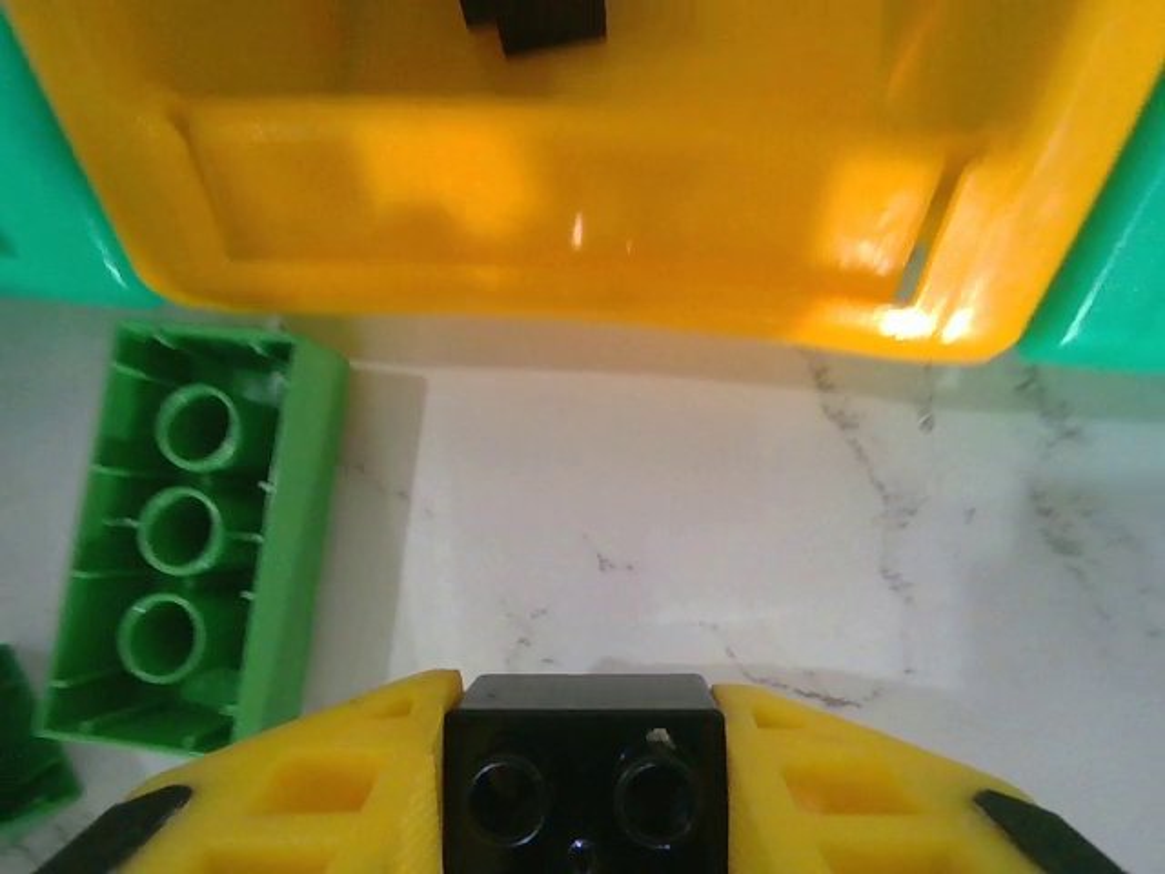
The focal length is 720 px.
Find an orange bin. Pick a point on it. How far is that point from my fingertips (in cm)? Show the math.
Where the fingertips would meet: at (586, 719), depth ≈ 9.3 cm
Orange bin: at (856, 173), depth ≈ 8.2 cm
Ahead = object depth - fingertip depth = 8.2 - 9.3 = -1.1 cm
Right of the fingertips ≈ 3.1 cm
Down from the fingertips ≈ -6.7 cm
Straight-line distance = sqrt(ahead^2 + right^2 + down^2) = sqrt((-1.1)^2 + 3.1^2 + (-6.7)^2) = 7.5 cm
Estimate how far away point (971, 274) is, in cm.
8.5
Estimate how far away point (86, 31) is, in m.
0.079
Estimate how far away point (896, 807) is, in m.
0.063
